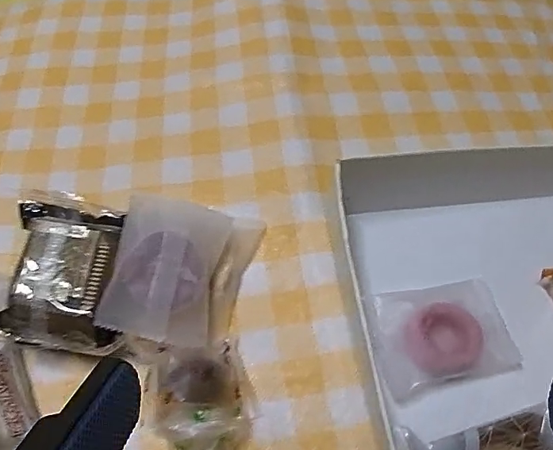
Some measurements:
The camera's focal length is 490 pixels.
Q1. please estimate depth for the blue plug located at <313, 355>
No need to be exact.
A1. I don't see any blue plug in this image.

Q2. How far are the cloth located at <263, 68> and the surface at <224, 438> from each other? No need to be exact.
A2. It's about 26 cm.

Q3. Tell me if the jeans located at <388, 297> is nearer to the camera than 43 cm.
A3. I don't see the jeans anywhere in the frame.

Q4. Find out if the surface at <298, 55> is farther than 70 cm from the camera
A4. no

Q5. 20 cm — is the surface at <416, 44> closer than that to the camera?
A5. no

